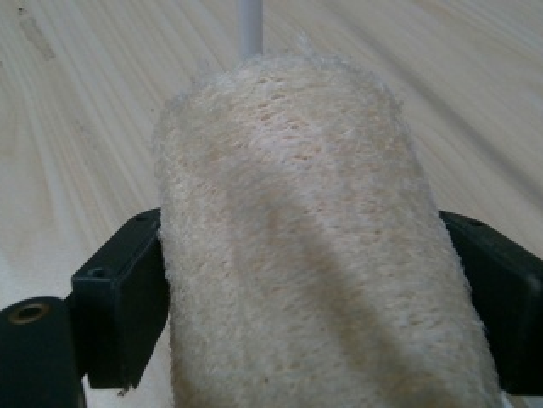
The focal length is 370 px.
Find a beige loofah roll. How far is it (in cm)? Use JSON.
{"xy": [324, 318], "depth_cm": 5.7}
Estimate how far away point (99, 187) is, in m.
0.161
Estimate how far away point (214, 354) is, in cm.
6.2
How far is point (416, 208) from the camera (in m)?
0.069
